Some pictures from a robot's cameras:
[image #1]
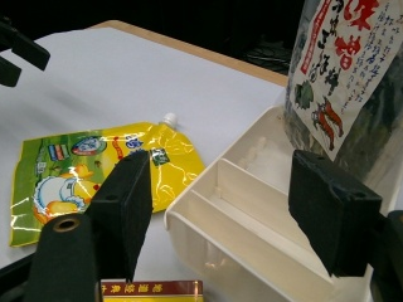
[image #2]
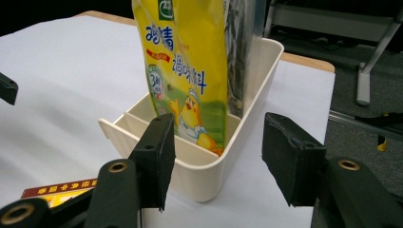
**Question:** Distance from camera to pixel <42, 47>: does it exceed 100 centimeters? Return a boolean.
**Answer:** False

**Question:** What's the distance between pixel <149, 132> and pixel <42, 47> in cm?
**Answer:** 56.8

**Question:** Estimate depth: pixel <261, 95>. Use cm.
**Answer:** 23.9

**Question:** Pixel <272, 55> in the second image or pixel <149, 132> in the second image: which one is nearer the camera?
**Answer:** pixel <149, 132> in the second image

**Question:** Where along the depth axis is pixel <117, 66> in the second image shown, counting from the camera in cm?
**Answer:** 43.0

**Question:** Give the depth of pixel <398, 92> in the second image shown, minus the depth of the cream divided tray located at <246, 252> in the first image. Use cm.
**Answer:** 117.4

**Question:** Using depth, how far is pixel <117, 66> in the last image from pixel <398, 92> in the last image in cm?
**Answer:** 179.9

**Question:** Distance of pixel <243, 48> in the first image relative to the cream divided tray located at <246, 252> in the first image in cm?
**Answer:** 195.9

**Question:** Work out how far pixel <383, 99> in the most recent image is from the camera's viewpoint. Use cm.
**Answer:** 134.6

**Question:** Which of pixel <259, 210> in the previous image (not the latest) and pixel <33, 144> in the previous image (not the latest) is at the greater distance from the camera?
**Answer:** pixel <33, 144> in the previous image (not the latest)

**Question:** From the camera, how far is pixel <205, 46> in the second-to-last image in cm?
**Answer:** 175.5

